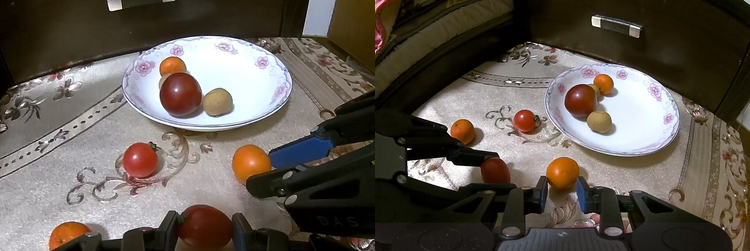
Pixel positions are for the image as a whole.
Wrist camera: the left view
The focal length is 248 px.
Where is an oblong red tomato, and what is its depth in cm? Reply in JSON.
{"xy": [205, 225], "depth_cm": 13.2}
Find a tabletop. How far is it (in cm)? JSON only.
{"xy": [38, 196], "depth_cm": 18.4}
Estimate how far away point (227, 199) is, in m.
0.190
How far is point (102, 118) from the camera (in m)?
0.249
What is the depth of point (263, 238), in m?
0.102
